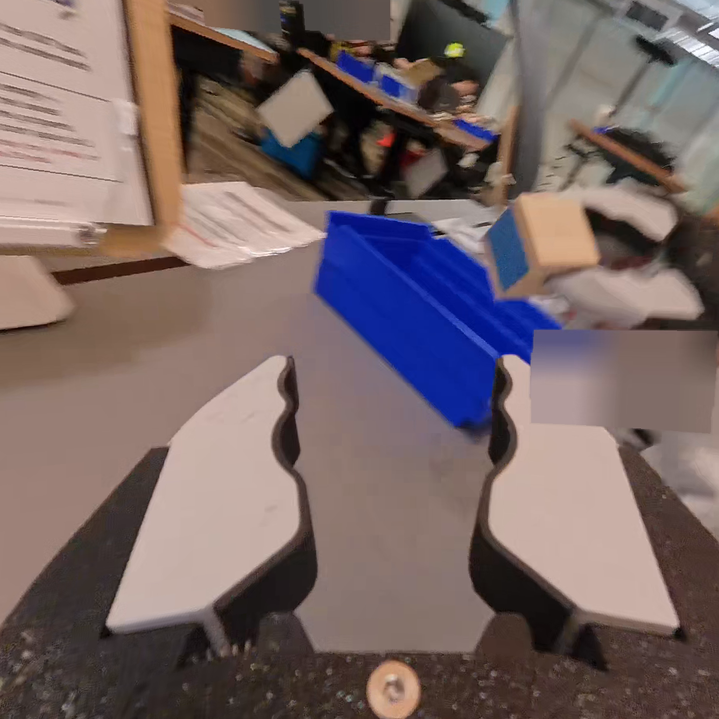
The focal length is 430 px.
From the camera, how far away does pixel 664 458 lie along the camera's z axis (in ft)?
0.985

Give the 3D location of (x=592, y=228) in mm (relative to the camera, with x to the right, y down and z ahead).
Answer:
(136, -75, 246)

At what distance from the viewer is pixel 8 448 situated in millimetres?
273

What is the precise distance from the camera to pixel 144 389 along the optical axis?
0.347 metres

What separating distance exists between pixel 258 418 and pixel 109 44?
0.315 metres

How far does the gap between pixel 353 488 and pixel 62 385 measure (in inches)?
8.65

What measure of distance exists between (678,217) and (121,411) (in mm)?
387

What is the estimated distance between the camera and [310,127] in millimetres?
3266

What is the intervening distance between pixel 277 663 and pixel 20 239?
0.296 m

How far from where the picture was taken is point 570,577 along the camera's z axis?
0.060 m

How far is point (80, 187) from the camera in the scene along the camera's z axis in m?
0.297

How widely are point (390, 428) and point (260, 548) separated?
35.5 centimetres

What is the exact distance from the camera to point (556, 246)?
21.1 centimetres

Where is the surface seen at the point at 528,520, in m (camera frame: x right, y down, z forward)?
(0.029, 0.028, 0.070)

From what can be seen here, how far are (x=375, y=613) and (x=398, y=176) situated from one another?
4694 mm

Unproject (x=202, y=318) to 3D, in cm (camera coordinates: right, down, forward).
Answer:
(-15.0, -3.7, 44.3)

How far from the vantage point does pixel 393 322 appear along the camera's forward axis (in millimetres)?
486

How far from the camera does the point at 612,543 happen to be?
0.064 m
